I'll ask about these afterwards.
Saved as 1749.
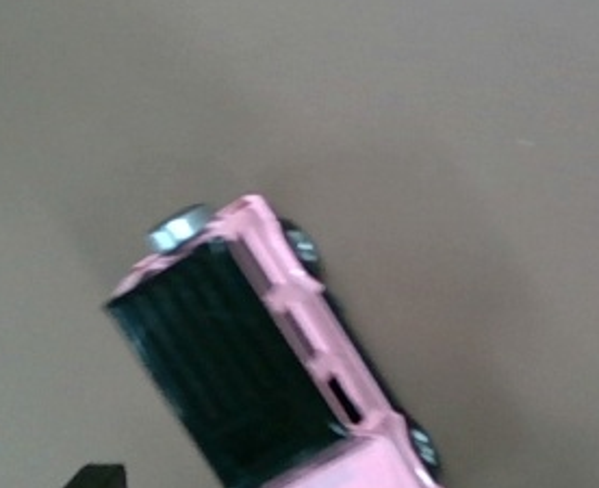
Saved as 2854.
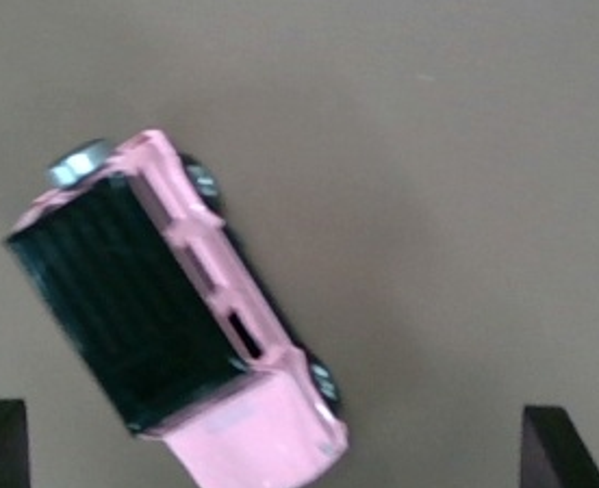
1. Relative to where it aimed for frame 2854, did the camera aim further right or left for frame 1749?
left
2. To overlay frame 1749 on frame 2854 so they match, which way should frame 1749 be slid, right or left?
left
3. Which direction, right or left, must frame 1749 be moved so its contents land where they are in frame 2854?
left
